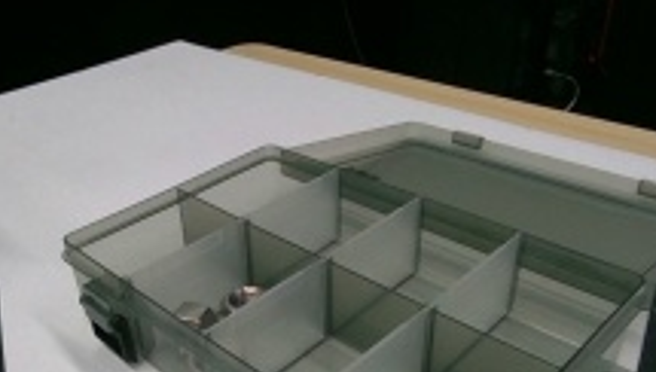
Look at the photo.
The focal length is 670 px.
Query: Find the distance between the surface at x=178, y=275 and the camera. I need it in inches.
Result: Estimated at 10.5 inches.
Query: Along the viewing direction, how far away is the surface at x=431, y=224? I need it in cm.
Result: About 30.1 centimeters from the camera.
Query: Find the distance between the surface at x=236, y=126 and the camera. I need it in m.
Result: 0.499 meters or so.
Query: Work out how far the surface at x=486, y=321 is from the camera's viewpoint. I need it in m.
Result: 0.272 meters or so.
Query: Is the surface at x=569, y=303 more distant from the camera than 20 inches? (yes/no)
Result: No
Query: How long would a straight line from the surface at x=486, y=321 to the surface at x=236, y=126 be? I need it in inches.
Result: 11.1 inches or so.
